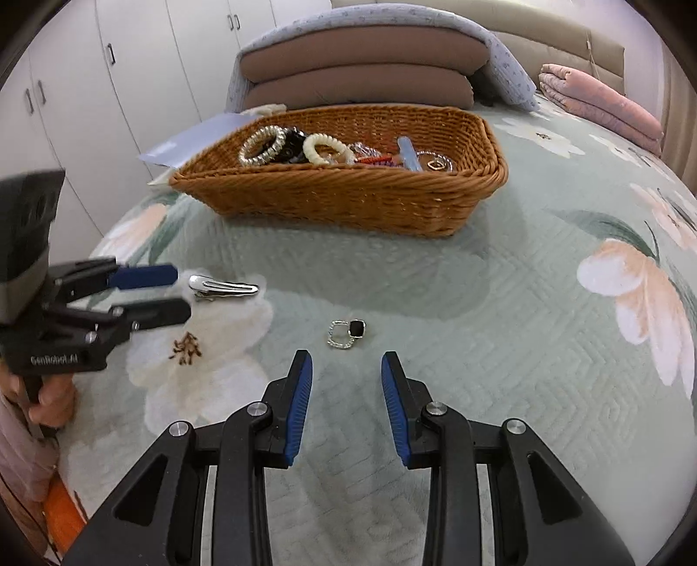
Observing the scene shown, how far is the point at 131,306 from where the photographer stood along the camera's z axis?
0.391 feet

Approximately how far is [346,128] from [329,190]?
0.546ft

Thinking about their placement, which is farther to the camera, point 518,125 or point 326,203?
point 518,125

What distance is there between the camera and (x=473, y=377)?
0.119 metres

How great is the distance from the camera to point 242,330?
15.8cm

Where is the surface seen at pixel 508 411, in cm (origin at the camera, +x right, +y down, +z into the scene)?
(7.9, 6.2, 10.3)

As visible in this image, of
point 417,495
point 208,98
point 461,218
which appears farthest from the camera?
point 208,98

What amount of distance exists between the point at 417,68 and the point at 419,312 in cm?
60.7

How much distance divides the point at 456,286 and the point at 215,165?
0.269 meters

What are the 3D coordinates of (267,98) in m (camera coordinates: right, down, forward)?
(-0.216, -0.499, 0.572)

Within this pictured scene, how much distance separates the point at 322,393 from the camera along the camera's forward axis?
126mm

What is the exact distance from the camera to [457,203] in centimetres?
14.2

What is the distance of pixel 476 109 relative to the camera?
18.94 inches

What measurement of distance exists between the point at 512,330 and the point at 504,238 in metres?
0.083

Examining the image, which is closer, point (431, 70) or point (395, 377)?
point (395, 377)

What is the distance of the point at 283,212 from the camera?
0.215 m

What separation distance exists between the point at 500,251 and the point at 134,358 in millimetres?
288

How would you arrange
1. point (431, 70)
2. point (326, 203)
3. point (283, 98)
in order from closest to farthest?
1. point (326, 203)
2. point (431, 70)
3. point (283, 98)

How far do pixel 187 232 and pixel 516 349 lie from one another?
12.27 inches

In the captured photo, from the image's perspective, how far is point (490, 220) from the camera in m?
0.196

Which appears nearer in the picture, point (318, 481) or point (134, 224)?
point (318, 481)

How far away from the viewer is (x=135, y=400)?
0.421ft

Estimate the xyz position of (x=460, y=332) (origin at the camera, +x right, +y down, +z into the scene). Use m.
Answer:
(0.062, 0.027, 0.137)
